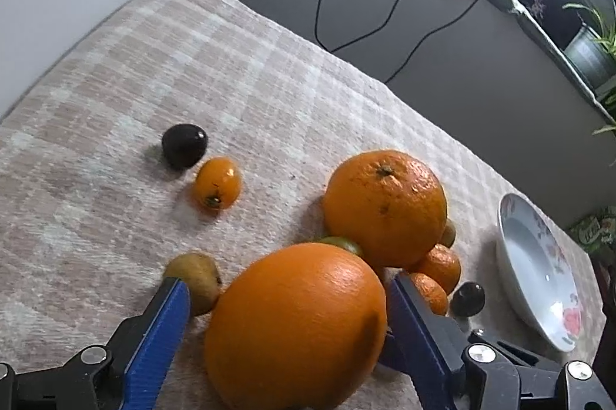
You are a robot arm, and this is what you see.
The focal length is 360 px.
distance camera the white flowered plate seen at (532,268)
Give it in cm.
32.7
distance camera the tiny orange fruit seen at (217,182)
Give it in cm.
17.0
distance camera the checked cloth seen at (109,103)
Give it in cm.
18.3
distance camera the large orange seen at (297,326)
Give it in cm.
10.6
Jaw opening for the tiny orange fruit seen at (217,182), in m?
0.027
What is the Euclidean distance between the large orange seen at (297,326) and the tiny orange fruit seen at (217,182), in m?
0.087
